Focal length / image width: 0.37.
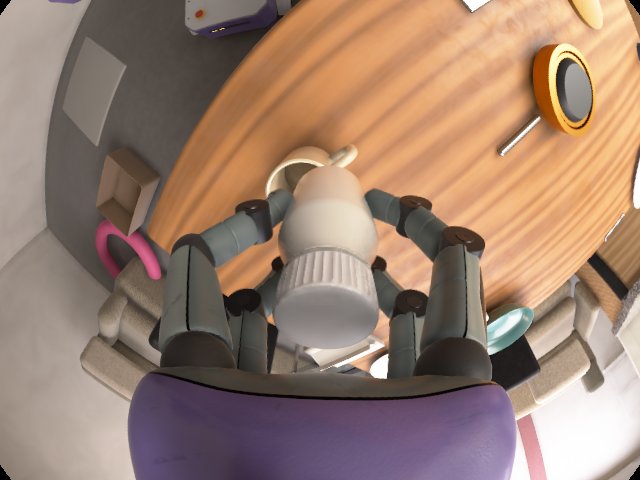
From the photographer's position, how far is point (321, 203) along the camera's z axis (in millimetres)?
92

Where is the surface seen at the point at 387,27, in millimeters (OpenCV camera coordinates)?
(89, -279, 212)

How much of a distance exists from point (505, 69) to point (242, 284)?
0.62 meters

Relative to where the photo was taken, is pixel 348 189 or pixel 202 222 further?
pixel 202 222

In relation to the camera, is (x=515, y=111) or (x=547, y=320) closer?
(x=515, y=111)

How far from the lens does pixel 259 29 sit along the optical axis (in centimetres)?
72.7

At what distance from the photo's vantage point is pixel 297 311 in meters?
0.07

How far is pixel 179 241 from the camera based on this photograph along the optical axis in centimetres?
7.8

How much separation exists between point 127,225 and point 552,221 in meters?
2.00

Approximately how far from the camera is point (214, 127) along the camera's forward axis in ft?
0.98

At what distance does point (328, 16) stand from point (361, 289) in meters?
0.34

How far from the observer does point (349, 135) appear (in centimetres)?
30.2

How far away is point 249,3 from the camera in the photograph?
0.50 m

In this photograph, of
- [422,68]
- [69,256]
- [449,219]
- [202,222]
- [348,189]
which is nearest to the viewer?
[348,189]

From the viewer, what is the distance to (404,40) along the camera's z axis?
0.22m

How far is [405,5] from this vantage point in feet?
0.62

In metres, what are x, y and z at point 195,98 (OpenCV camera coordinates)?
(-0.612, -0.696, 0.901)

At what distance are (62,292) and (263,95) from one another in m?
2.87

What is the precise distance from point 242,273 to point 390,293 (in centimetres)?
39.3

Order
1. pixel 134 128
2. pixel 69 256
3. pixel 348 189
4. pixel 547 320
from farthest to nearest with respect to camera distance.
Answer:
1. pixel 69 256
2. pixel 547 320
3. pixel 134 128
4. pixel 348 189

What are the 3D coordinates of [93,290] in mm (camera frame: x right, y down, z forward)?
(-2435, 543, 1658)

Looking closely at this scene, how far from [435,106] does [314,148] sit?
7.26 inches

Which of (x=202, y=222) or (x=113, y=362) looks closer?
(x=202, y=222)
